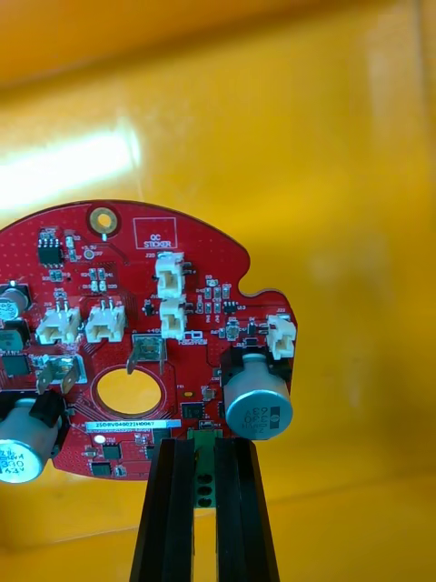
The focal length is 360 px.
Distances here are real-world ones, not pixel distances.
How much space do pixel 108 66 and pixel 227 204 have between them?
8.7 cm

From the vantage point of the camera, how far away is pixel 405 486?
0.212 metres

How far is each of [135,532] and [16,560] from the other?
7.8cm

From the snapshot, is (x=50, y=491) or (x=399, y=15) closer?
(x=399, y=15)

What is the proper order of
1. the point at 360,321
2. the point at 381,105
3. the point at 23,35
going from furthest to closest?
the point at 360,321, the point at 381,105, the point at 23,35

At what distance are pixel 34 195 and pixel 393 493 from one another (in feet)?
0.869

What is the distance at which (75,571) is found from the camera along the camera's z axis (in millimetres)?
214

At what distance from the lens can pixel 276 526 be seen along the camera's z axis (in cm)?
21.4

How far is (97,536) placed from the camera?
0.230 m

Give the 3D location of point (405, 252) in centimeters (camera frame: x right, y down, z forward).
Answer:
(10.5, -1.6, 19.0)

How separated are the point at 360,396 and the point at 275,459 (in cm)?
6.4

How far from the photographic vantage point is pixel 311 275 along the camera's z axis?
0.632 feet

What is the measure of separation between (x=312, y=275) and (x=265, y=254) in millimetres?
28

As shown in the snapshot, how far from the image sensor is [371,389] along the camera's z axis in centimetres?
20.7

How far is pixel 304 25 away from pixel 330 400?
197 millimetres

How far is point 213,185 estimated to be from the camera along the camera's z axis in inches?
7.19

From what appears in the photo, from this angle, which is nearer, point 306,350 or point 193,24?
point 193,24

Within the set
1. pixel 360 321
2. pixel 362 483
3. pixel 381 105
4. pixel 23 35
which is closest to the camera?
pixel 23 35

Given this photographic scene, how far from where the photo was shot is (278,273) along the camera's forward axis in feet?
0.631

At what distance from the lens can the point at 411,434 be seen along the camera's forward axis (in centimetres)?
21.3

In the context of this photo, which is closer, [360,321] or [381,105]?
[381,105]

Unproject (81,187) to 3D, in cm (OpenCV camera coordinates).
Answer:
(-6.6, -4.9, 18.3)

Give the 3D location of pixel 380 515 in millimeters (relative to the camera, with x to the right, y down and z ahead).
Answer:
(98, 133, 201)
